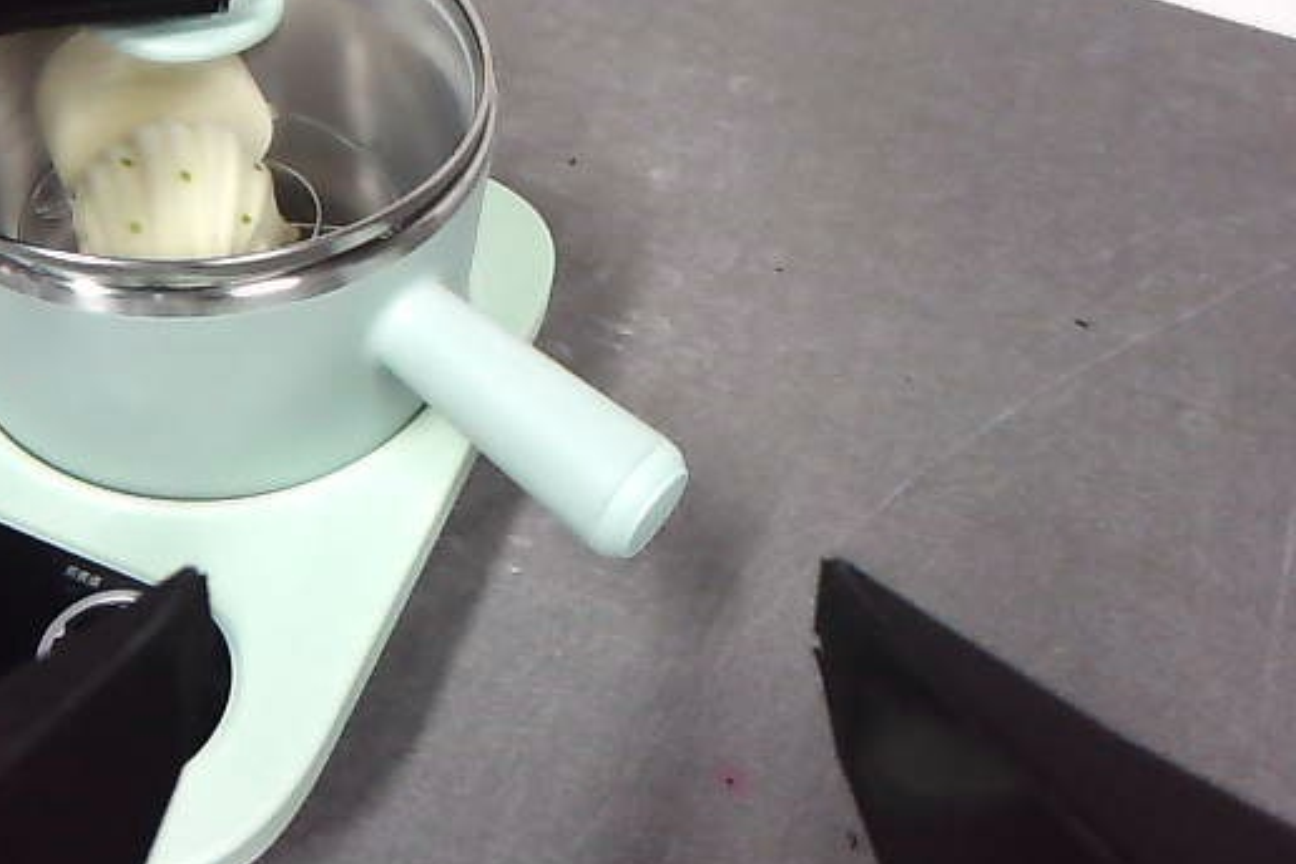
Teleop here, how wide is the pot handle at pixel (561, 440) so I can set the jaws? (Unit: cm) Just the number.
2.8

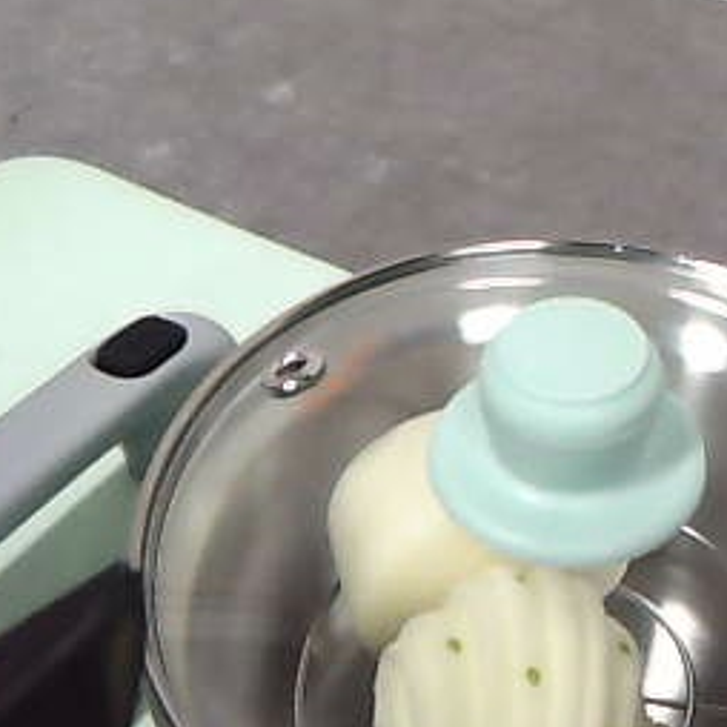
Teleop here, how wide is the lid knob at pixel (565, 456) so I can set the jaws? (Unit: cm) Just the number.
4.2

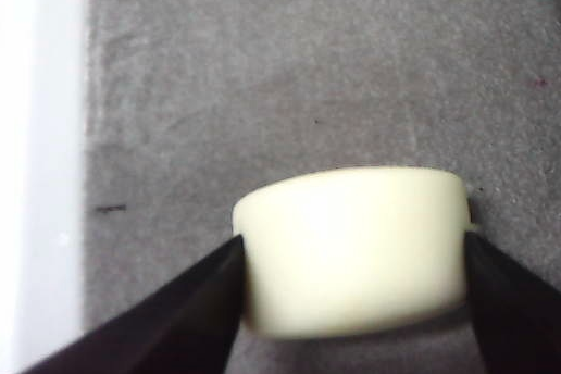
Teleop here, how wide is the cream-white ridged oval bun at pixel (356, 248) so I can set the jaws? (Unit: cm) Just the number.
3.4

